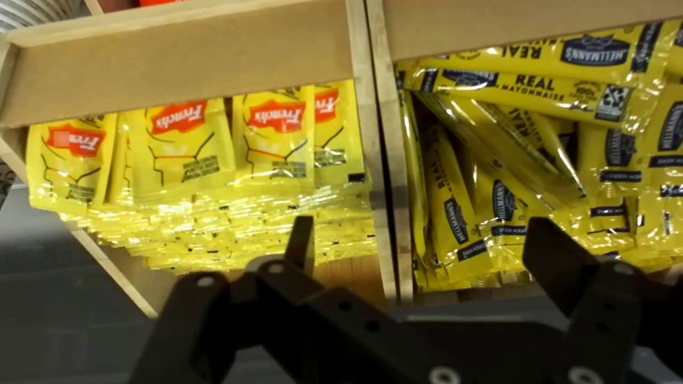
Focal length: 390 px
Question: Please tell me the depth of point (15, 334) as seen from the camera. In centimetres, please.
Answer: 38.8 centimetres

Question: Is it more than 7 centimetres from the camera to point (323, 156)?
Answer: Yes

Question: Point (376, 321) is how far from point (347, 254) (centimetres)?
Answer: 18.0 centimetres

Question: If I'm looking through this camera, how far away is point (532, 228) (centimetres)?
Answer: 15.3 centimetres

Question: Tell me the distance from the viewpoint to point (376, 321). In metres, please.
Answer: 0.087 metres

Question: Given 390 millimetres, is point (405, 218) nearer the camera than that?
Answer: Yes

